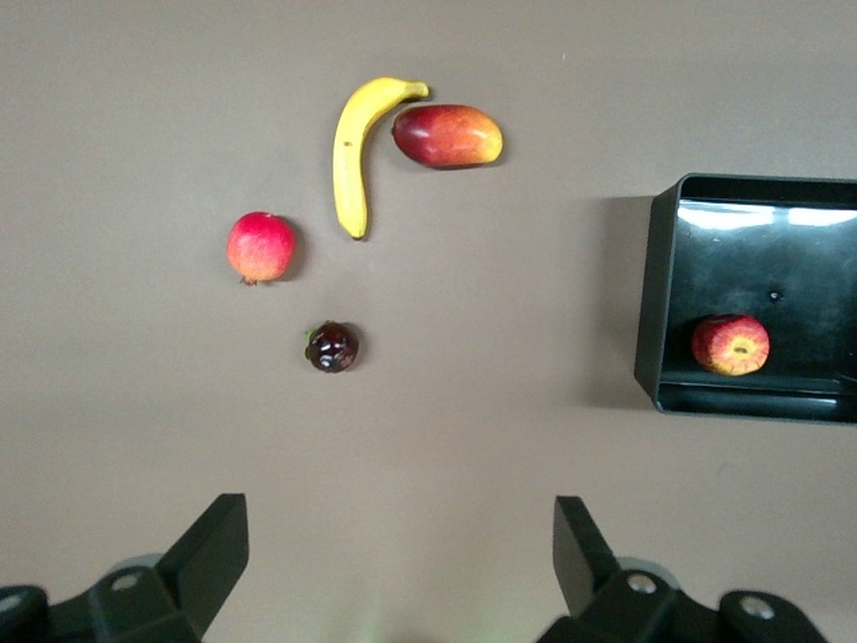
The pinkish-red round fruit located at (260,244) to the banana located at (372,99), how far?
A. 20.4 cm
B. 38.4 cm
A
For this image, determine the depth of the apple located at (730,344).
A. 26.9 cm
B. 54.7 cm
B
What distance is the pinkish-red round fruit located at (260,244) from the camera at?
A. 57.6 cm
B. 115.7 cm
A
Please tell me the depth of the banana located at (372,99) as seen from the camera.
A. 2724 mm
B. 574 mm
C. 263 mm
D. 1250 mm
B
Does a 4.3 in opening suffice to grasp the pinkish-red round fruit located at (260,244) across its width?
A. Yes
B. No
A
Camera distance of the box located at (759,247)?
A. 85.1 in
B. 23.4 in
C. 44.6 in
B
